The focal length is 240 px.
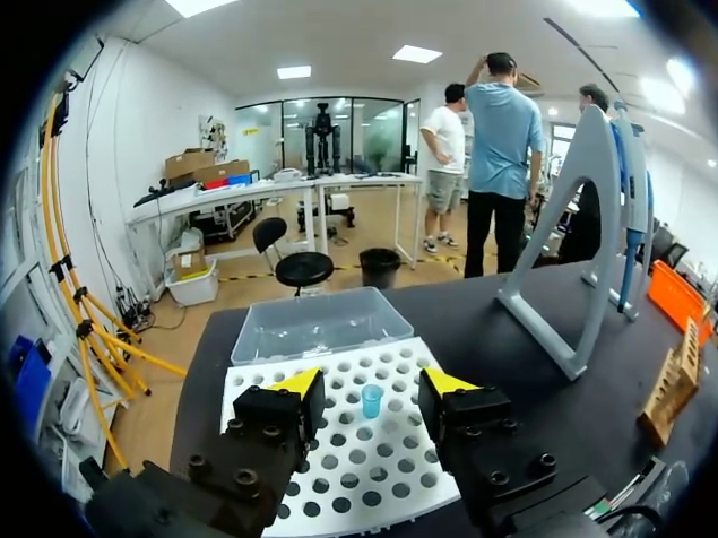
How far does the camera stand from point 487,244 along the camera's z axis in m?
2.497

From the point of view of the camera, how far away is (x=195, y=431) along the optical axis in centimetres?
13.0

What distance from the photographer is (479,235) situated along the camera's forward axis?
1315 millimetres

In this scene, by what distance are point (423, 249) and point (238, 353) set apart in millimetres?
2332

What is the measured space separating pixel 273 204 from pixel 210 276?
9.768 ft

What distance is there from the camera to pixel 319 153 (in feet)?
8.674

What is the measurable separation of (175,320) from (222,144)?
148.26 inches

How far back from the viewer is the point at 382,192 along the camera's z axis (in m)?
4.904

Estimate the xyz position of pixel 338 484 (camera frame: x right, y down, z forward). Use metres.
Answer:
(-0.010, 0.089, 0.070)

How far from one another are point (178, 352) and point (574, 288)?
5.752 feet

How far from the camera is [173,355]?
1.057 meters

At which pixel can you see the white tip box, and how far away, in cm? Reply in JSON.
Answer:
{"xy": [360, 466], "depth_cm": 7.8}

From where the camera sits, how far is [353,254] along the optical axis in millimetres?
2243

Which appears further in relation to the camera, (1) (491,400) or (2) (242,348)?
(2) (242,348)

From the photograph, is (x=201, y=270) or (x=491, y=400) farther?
(x=201, y=270)

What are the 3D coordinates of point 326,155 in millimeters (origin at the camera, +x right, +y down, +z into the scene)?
(-406, -1376, 2664)

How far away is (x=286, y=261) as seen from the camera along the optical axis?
1.290m

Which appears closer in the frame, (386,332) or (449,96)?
(386,332)
